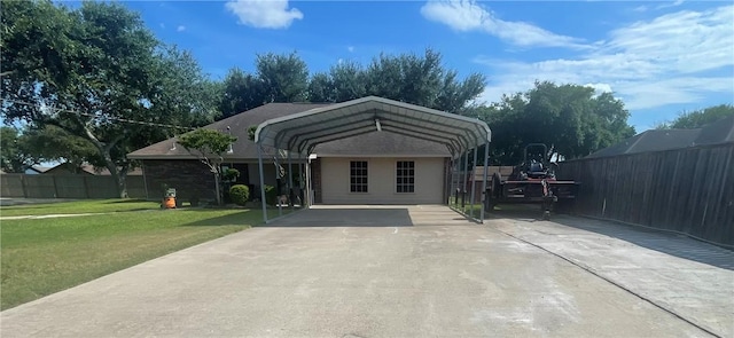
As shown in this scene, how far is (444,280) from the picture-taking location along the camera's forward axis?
17.2ft

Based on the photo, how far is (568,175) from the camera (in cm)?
1434

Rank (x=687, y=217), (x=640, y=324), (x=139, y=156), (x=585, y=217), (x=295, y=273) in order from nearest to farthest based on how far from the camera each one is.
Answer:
(x=640, y=324)
(x=295, y=273)
(x=687, y=217)
(x=585, y=217)
(x=139, y=156)

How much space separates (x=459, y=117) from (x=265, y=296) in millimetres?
7595

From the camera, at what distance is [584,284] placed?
4.92 metres

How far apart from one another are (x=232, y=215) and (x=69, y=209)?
9.72 metres

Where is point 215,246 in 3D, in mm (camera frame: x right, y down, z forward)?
(-2883, 1479, 7859)

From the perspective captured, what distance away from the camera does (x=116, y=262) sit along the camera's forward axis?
6.34 m

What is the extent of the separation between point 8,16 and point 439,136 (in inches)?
852

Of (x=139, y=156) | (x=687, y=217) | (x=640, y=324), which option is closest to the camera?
(x=640, y=324)

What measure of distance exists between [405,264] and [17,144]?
5632cm

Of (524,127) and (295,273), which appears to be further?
(524,127)

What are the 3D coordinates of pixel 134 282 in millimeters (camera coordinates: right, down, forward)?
(-2954, 1444, 5270)

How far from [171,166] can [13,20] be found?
1048 cm

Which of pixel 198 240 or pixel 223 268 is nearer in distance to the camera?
pixel 223 268

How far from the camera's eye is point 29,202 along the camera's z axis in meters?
25.7

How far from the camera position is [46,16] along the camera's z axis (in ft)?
68.8

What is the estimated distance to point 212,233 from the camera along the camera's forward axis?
31.2 ft

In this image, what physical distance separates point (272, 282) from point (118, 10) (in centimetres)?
2478

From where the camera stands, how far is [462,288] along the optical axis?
4859 millimetres

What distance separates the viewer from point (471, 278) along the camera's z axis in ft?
17.3

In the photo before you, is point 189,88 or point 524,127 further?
point 524,127

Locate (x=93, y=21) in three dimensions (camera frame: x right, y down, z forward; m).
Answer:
(-15.31, -8.28, 23.19)
